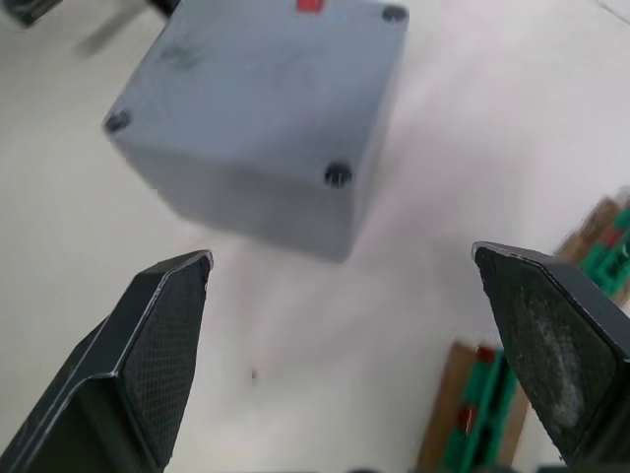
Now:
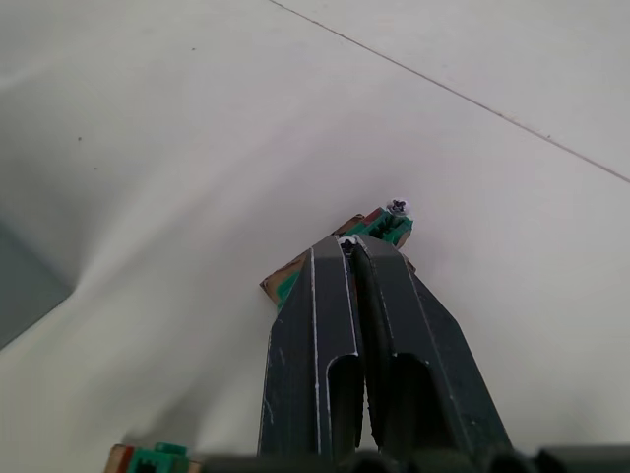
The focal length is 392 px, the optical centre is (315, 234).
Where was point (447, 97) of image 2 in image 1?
out of view
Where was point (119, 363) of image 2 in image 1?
[437, 294]
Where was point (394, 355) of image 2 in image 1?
on the gripper
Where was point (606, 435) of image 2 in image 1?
out of view
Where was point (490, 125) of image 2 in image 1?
out of view
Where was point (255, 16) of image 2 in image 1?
out of view
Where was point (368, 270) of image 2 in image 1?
on the gripper
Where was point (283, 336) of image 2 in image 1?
on the gripper
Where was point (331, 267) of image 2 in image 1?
on the gripper
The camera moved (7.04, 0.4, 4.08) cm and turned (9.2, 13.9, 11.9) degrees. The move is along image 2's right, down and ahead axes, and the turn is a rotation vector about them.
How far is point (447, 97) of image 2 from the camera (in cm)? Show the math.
In image 1: out of view, so can't triangulate
Estimated depth ≈ 18.0 cm
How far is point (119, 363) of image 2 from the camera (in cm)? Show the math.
In image 1: (437, 294)
Lens distortion: small
Without the rotation = (437, 294) rotated by (-9.2, -13.9, -11.9) degrees = (357, 339)
Parallax in x = 357 − 119 = 238 px
Pixels from centre = 357 − 315 = 42 px
Depth = (focal length × move right − pixels from centre × move ahead) / parallax = (392 × 7.04 − 42 × 4.08) / 238 = (2759.68 − 171.36) / 238 = 2588.32 / 238 = 10.9 cm
